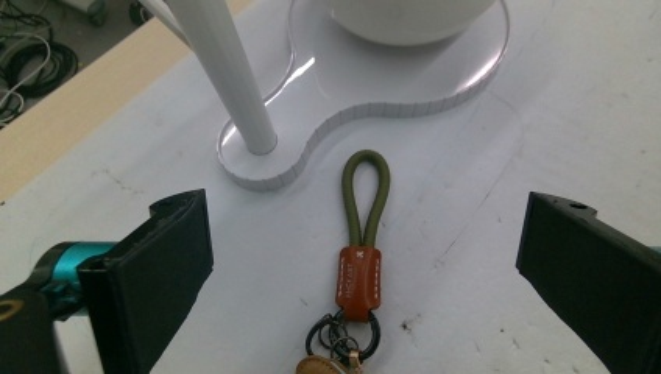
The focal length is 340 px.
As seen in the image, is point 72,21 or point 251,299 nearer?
point 251,299

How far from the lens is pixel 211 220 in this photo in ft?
0.700

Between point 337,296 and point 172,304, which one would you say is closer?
point 172,304

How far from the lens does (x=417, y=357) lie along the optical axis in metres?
0.179

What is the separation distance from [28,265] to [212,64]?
17.9 cm

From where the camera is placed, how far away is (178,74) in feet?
0.854

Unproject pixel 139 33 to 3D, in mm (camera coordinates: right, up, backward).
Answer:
(-173, 139, -304)

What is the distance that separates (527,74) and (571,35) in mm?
56

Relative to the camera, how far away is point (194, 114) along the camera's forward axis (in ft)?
0.804

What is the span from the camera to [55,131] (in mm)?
263

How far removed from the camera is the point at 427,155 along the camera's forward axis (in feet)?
0.739

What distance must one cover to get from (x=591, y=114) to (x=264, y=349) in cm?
26.2

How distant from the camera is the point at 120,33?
1.200m

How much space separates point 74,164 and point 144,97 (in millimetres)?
67

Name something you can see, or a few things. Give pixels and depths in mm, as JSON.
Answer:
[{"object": "keychain", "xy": [370, 211], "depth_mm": 207}]

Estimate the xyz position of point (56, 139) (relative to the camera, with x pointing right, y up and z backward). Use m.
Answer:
(-0.211, 0.037, -0.259)

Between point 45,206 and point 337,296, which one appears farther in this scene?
point 45,206

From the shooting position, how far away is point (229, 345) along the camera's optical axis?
0.607ft
